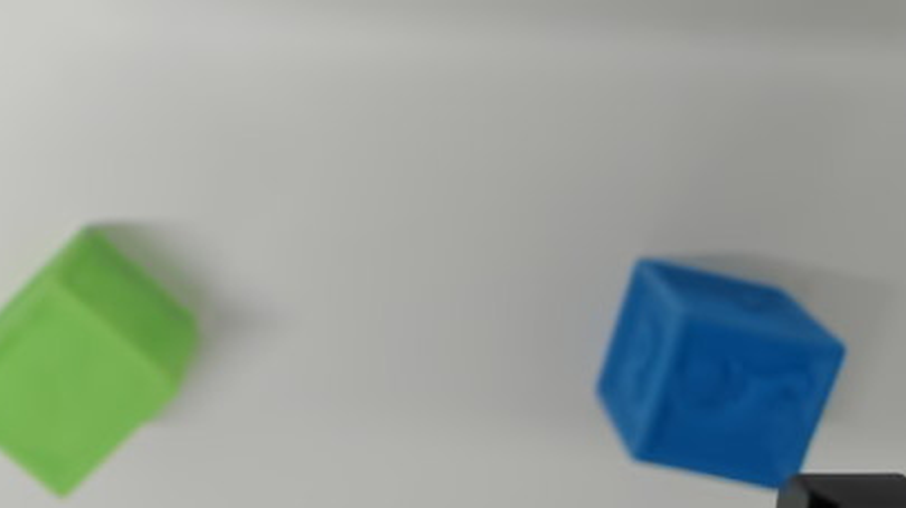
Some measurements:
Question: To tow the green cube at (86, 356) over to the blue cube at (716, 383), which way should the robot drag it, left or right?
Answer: right

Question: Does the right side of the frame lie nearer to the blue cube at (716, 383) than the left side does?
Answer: yes

